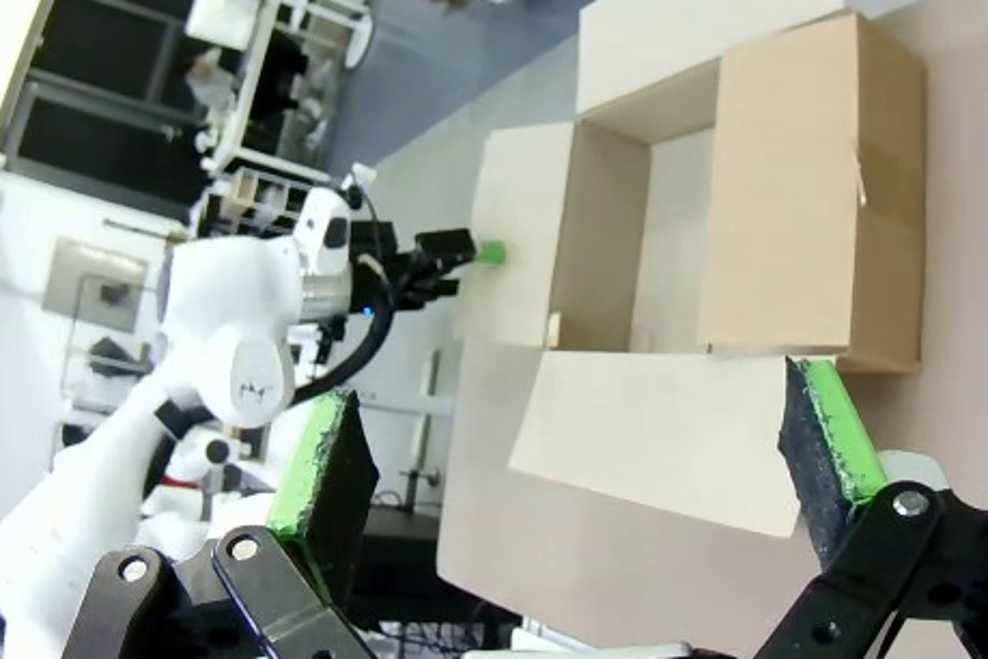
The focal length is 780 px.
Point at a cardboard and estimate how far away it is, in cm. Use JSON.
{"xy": [666, 433], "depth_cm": 59.1}
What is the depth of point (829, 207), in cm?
51.2
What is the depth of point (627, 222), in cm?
82.3
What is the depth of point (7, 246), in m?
4.36
